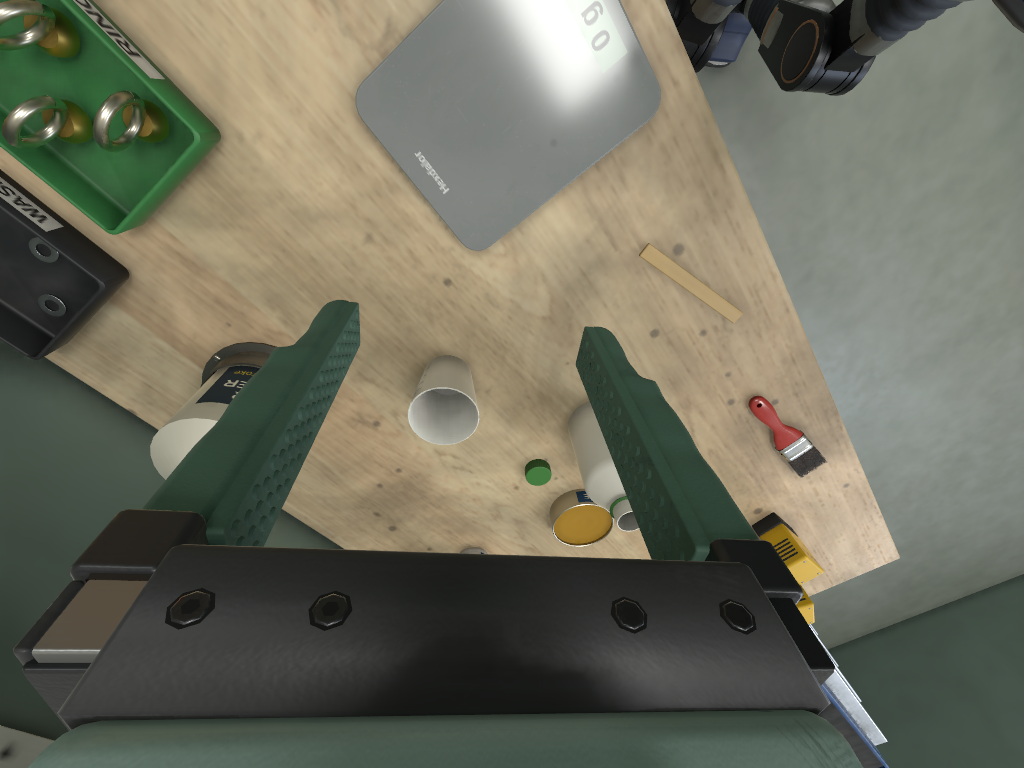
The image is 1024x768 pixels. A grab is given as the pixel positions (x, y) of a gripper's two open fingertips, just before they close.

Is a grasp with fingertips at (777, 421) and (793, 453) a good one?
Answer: No

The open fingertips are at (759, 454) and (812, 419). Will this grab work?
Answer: Yes

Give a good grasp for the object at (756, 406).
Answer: [[762, 453], [809, 421]]

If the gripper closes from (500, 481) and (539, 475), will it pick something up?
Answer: No

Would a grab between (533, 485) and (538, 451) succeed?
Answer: Yes

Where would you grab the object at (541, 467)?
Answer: [[517, 472], [556, 465]]

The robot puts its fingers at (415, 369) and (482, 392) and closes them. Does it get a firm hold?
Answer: Yes

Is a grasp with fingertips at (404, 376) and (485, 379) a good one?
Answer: Yes

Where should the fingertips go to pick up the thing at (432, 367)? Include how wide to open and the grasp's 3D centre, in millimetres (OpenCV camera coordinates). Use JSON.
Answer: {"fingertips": [[407, 377], [485, 382]], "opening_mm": 83, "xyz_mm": [-69, -4, 479]}

